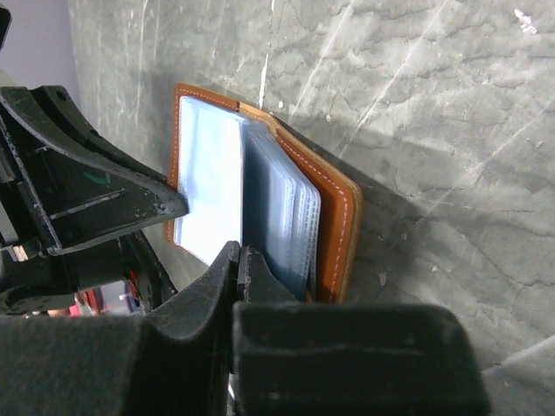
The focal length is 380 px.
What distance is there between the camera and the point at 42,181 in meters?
0.21

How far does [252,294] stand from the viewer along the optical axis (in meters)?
0.09

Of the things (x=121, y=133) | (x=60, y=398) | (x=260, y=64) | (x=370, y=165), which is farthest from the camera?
(x=121, y=133)

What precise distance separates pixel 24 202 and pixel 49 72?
1.410 ft

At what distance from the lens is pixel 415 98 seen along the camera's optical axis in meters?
0.11

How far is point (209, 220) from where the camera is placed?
0.673 feet

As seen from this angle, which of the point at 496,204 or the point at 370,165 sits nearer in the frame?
the point at 496,204

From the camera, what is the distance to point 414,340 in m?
0.03

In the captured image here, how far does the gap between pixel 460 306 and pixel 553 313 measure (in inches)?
0.89

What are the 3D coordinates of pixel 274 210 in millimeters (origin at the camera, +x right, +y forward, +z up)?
(-2, 145, -1)

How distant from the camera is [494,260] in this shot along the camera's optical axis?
97 millimetres

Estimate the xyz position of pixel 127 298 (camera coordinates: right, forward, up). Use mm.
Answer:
(-202, 499, -121)

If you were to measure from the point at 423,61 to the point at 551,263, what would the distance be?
0.190ft

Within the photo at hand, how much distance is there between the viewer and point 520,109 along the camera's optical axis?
0.282 ft

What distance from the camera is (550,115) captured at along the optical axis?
82mm

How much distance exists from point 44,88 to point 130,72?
0.10m

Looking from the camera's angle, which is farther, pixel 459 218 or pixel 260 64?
pixel 260 64
